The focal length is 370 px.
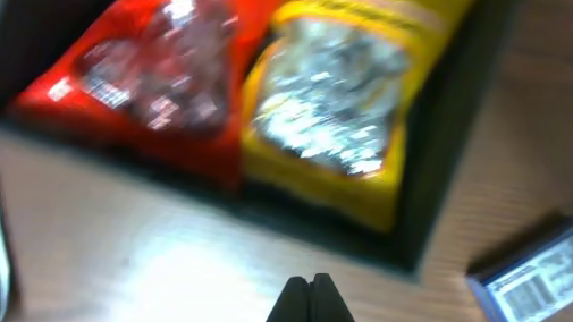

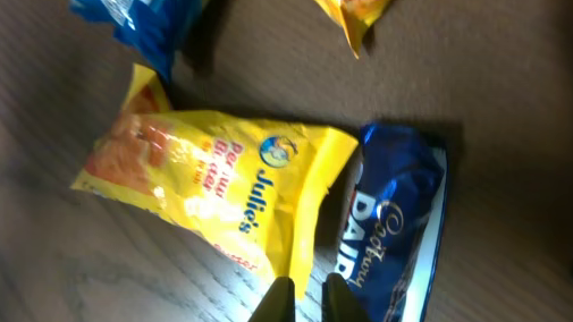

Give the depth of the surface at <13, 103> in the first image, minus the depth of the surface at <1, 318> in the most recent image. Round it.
-4 centimetres
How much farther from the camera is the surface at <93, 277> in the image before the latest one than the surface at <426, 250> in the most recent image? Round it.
10 centimetres
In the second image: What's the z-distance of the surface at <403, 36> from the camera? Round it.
Around 14 centimetres
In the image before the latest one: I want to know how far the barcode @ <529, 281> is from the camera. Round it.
Around 20 centimetres
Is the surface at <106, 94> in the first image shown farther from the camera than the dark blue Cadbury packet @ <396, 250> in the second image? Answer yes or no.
Yes
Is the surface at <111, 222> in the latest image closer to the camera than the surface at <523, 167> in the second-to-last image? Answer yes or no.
Yes
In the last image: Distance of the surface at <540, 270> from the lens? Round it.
Around 13 centimetres
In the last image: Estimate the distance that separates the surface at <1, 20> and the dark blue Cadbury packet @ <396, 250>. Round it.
Around 24 centimetres
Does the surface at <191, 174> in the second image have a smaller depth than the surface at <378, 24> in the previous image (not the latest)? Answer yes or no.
Yes
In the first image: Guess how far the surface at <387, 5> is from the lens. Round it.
Around 17 centimetres
